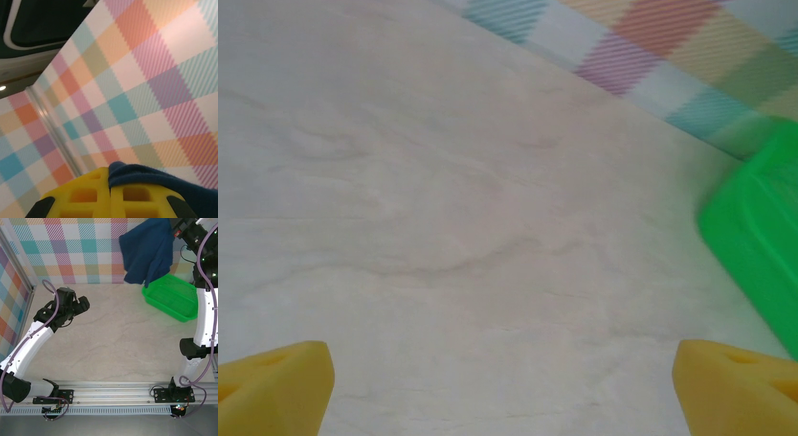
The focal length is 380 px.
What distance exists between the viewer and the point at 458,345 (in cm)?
35.6

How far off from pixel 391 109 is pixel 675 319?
0.43 m

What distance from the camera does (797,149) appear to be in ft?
1.94

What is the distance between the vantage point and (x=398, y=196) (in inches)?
14.80

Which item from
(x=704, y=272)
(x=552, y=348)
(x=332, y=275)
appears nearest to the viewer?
(x=332, y=275)

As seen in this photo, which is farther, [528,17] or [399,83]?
[528,17]

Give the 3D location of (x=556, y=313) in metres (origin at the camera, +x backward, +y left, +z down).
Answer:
(-0.411, -0.053, 0.103)

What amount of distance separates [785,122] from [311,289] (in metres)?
0.66

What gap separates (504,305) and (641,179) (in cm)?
27.9

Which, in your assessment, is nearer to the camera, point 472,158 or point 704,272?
point 472,158

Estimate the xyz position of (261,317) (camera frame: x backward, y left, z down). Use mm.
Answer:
(-297, 200, 81)

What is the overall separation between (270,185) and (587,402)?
0.38m

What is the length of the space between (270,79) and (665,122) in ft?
1.76

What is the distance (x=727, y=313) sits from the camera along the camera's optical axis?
523 mm

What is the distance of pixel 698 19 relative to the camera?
453mm

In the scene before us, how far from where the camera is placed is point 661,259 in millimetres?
501

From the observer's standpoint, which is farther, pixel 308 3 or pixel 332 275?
pixel 308 3

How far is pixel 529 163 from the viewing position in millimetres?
458

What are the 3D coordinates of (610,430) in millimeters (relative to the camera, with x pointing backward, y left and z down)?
(-395, -108, 224)

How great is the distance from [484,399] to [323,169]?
265 mm

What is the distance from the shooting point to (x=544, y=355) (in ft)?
1.28

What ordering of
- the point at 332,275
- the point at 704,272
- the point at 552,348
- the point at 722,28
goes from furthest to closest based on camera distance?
the point at 704,272 → the point at 722,28 → the point at 552,348 → the point at 332,275

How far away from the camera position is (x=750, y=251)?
481 millimetres
